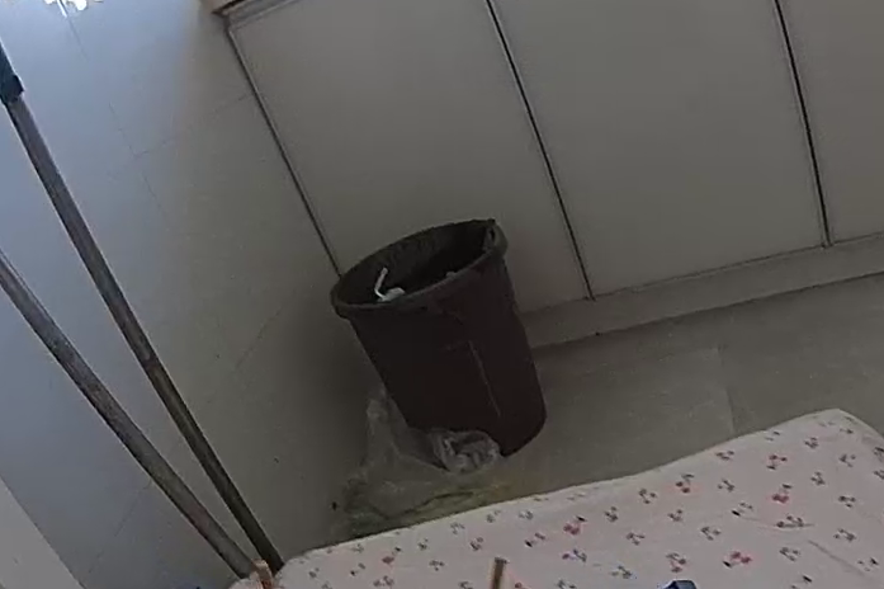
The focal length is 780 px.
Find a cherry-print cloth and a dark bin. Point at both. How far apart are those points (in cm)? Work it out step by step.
Cherry-print cloth: pixel (851, 562), depth ≈ 43.1 cm
Dark bin: pixel (450, 350), depth ≈ 104.1 cm
Difference across the image ≈ 29.4 cm
Depth difference = 104.1 - 43.1 = 61.0 cm
Distance = √(difference across the image² + depth difference²) = √(29.4² + 61.0²) = 67.7 cm
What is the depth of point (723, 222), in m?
1.145
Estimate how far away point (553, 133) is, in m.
1.118
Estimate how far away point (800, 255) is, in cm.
114.8
